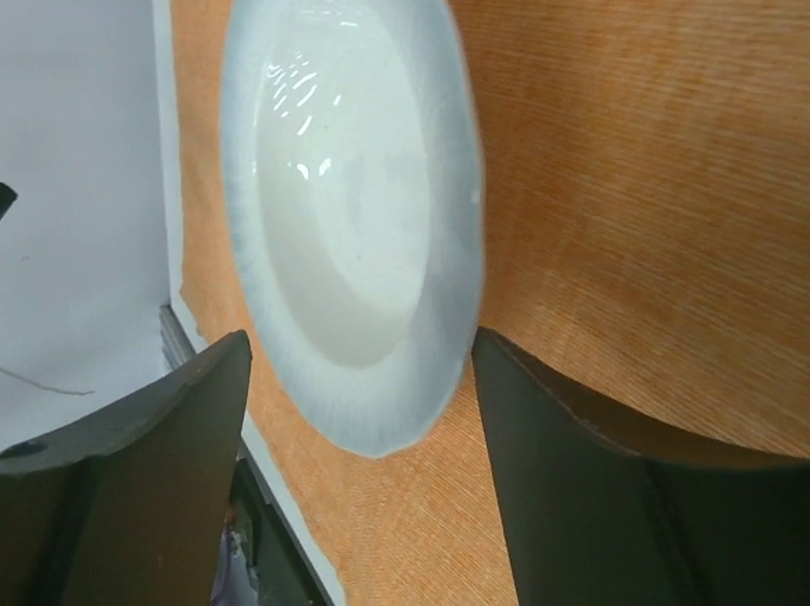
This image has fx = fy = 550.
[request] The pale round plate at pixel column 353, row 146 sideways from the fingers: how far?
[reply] 0.4 cm to the left
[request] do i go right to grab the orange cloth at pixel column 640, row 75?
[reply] yes
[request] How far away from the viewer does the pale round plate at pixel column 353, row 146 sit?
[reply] approx. 21.8 cm
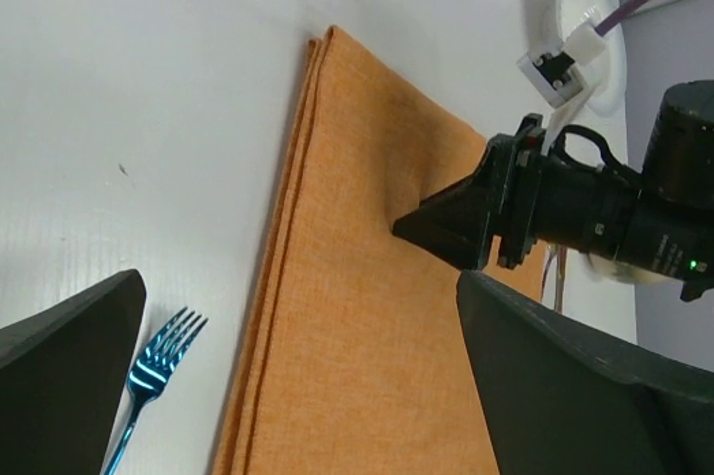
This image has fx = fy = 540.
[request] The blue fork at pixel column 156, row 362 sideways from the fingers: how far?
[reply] 8.1 cm to the left
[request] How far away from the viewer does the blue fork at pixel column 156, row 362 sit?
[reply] approx. 30.3 cm
